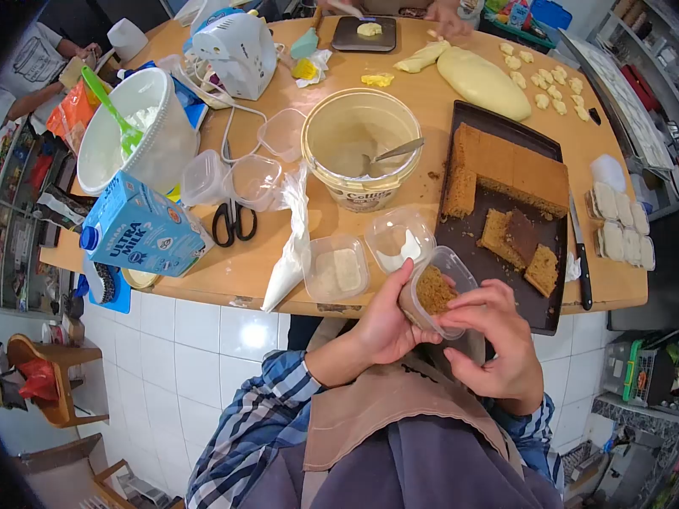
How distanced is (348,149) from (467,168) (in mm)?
175

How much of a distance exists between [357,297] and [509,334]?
213 millimetres

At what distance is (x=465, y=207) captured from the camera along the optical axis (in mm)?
317

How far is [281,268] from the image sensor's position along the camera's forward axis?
1.060ft

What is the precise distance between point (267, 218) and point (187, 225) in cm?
12.3

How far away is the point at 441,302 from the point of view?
0.841 feet

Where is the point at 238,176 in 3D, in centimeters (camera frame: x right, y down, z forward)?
(-16.5, -12.5, 38.5)

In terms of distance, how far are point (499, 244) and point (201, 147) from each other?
531 mm

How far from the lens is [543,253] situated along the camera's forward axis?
1.026 feet

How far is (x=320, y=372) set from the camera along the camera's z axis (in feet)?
0.959

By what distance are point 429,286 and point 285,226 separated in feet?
0.742

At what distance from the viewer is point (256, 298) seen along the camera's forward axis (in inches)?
14.30

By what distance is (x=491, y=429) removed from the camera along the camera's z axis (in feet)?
0.590

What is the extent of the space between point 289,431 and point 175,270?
0.946 ft

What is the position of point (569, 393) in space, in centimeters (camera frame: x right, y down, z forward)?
(121.6, 75.8, 82.4)

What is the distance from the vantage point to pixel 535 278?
1.006 ft

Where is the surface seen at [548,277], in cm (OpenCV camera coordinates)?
(31.8, 3.5, 30.4)

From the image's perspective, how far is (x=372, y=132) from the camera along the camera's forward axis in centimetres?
33.7

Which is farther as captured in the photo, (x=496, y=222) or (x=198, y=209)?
(x=198, y=209)
